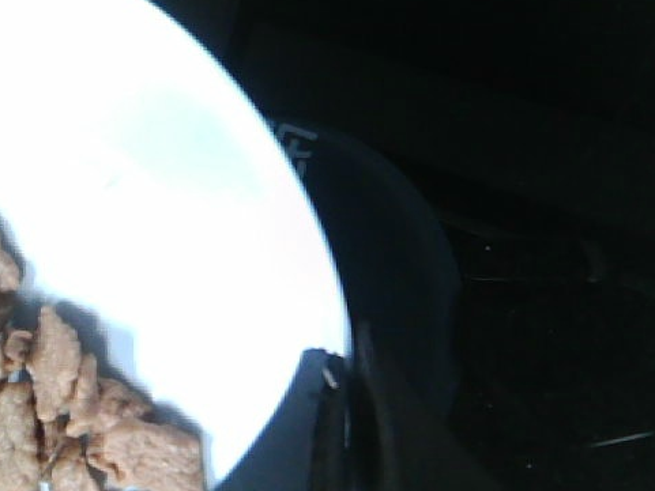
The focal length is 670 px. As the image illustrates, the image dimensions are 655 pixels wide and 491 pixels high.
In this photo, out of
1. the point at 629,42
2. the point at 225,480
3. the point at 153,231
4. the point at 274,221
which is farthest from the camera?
the point at 629,42

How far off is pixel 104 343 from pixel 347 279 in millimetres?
67

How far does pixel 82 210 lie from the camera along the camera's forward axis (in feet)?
0.514

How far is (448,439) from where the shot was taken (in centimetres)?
8.4

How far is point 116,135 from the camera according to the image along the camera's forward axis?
0.474 ft

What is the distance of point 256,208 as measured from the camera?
5.03 inches

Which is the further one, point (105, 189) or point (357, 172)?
point (357, 172)

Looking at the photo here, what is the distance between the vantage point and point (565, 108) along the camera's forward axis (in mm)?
188

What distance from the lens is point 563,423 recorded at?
0.187 meters

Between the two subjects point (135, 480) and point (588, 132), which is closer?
point (135, 480)

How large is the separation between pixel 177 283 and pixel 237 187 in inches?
1.21

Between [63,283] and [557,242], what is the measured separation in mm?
131

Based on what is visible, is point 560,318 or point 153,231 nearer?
point 153,231

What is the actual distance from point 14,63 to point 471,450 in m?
0.155

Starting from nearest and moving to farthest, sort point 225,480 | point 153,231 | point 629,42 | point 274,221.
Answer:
1. point 225,480
2. point 274,221
3. point 153,231
4. point 629,42

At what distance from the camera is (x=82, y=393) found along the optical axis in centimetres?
15.5

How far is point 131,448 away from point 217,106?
0.259ft

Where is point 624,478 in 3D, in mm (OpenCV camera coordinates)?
(79, 62, 182)

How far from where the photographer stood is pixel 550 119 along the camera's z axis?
18.9cm

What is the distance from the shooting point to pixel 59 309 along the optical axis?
16.4 cm

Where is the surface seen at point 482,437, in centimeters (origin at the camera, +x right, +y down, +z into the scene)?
(4.4, 5.4, 19.3)

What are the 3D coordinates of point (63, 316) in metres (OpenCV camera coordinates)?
(-0.064, 0.017, 0.164)

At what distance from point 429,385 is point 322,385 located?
100mm
